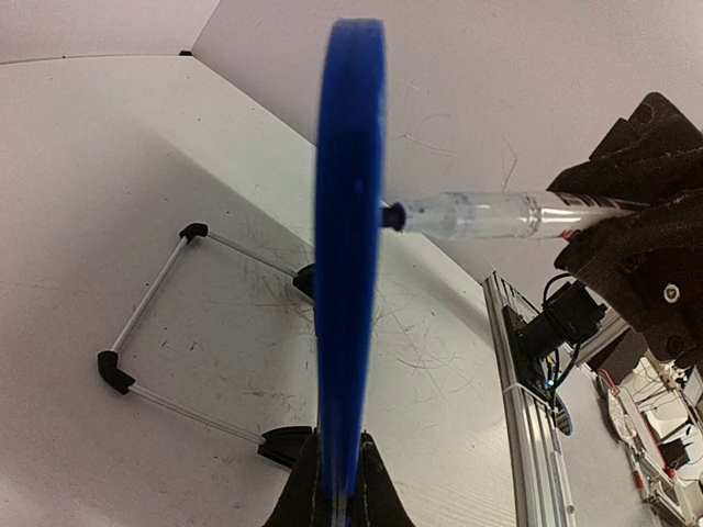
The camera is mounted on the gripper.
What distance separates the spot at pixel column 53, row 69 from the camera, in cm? 30.2 cm
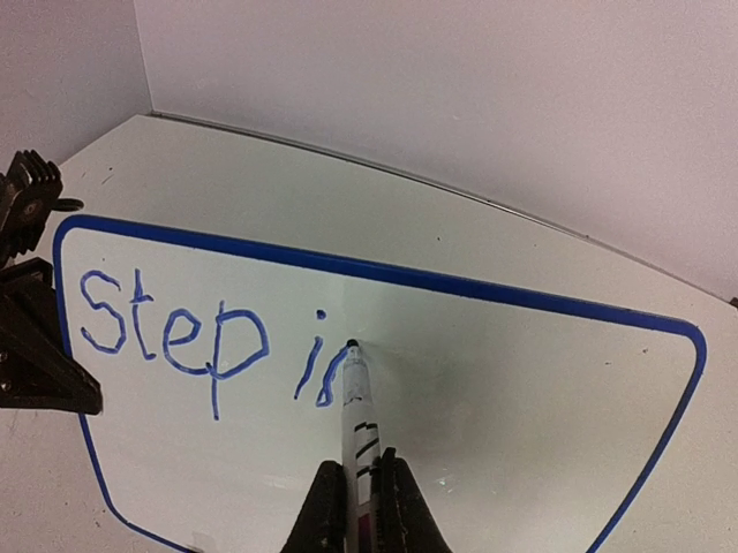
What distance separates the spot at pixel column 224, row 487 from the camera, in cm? 16.9 cm
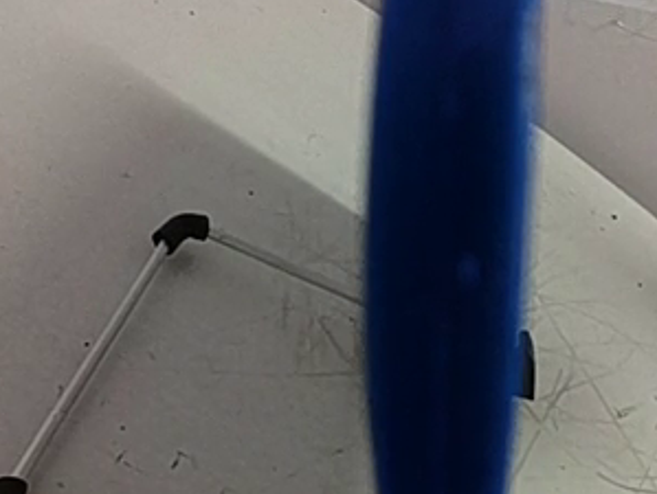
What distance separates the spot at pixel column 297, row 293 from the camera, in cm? 32.1 cm
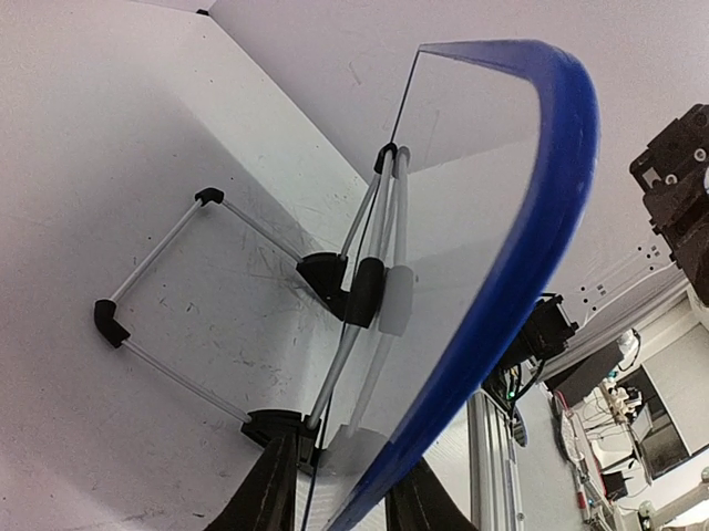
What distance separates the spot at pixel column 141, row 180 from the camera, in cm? 24.0 cm
